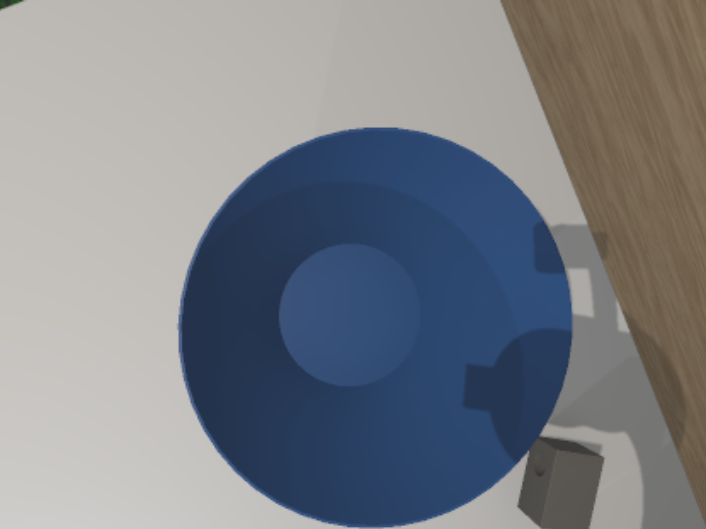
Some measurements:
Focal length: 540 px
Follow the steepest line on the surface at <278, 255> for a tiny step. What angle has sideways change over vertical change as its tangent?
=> 27 deg.
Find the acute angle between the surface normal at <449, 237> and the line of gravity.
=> 64 deg.
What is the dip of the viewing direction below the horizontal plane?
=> 80 deg.
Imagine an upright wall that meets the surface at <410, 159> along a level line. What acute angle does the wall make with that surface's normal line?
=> 67 deg.
